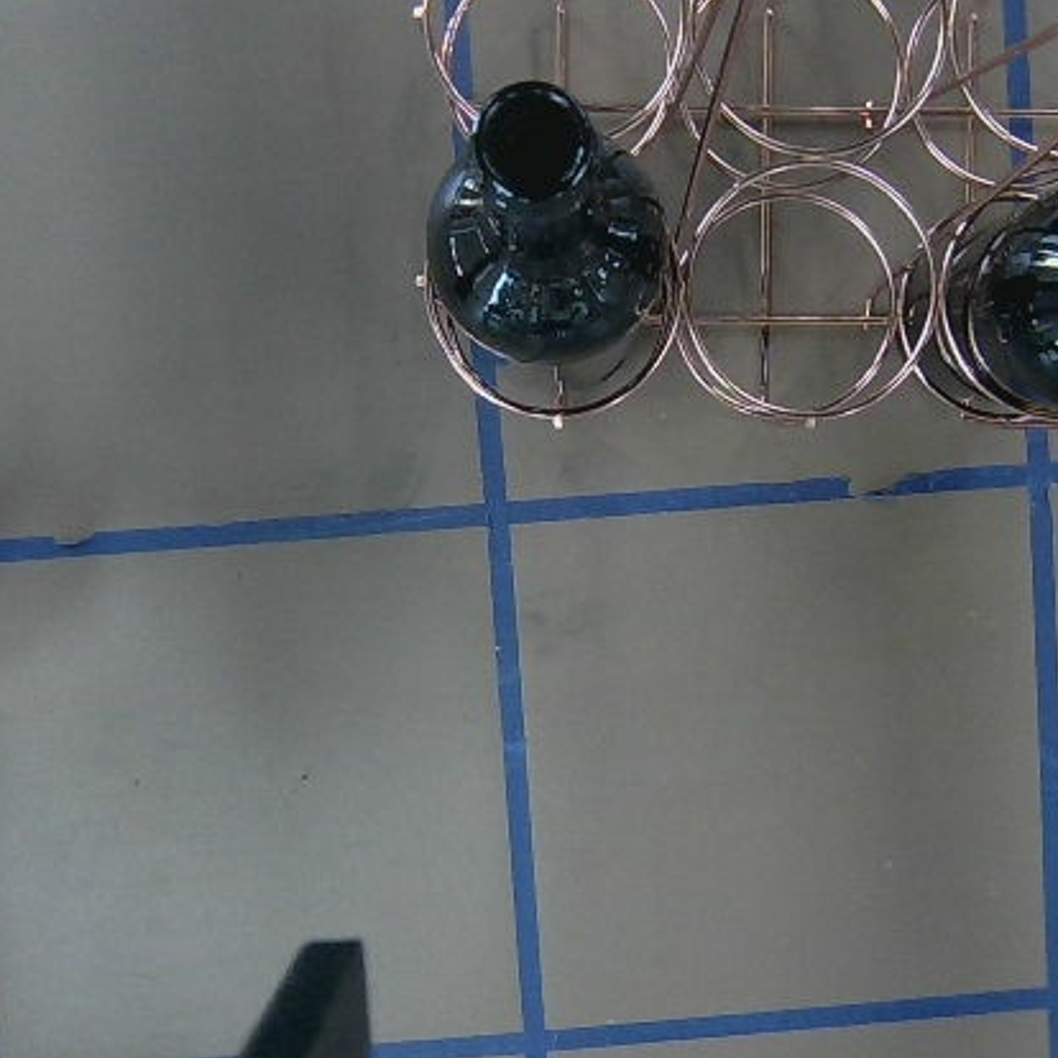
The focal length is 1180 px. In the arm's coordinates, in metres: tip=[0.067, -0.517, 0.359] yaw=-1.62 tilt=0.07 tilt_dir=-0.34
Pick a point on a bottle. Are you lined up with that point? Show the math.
Bottle: pixel (550, 241)
Where the gripper would land: (646, 637)
Offset right in the picture ≈ -0.028 m
Offset up in the picture ≈ 0.128 m
Picture right, in the arm's axes = (cos(yaw), sin(yaw)) = (cos(-1.62), sin(-1.62)) = (-0.049, -0.999)
Picture up, in the arm's axes = (-sin(yaw), cos(yaw)) = (0.999, -0.049)
Move = offset right × picture right + offset up × picture up = -0.028 × (-0.049, -0.999) + 0.128 × (0.999, -0.049) = (0.129, 0.022) m
Goal = tip + move = (0.067, -0.517) + (0.129, 0.022) = (0.196, -0.495) m
Distance to move = √(0.129² + 0.022²) = 0.131 m
Lined up (within 0.02 m)? 0.131 ≥ 0.02, so no
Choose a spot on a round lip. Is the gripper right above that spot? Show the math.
Round lip: pixel (527, 90)
Where the gripper would land: (646, 637)
Offset right in the picture ≈ -0.030 m
Offset up in the picture ≈ 0.151 m
Picture right, in the arm's axes = (cos(yaw), sin(yaw)) = (cos(-1.62), sin(-1.62)) = (-0.049, -0.999)
Picture up, in the arm's axes = (-sin(yaw), cos(yaw)) = (0.999, -0.049)
Move = offset right × picture right + offset up × picture up = -0.030 × (-0.049, -0.999) + 0.151 × (0.999, -0.049) = (0.152, 0.023) m
Goal = tip + move = (0.067, -0.517) + (0.152, 0.023) = (0.219, -0.494) m
Distance to move = √(0.152² + 0.023²) = 0.154 m
Lined up (within 0.02 m)? 0.154 ≥ 0.02, so no
